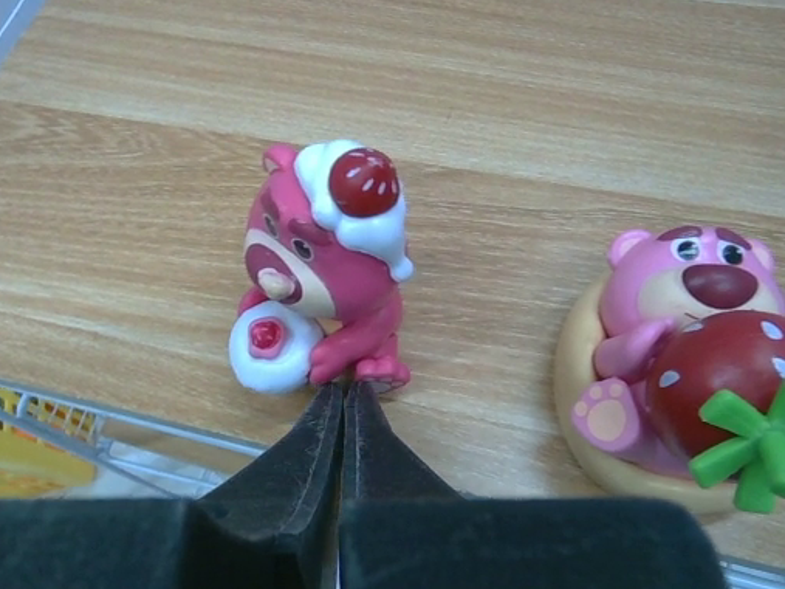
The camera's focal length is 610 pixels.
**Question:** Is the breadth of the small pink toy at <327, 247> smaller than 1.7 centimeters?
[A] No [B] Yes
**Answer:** A

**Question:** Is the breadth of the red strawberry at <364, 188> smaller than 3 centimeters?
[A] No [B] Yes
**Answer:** B

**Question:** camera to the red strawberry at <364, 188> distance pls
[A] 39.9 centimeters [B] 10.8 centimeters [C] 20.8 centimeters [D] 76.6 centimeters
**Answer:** B

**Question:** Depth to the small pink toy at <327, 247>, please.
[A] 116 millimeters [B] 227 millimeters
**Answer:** A

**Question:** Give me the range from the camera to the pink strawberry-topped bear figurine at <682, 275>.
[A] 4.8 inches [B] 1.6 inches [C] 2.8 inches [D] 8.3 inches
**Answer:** A

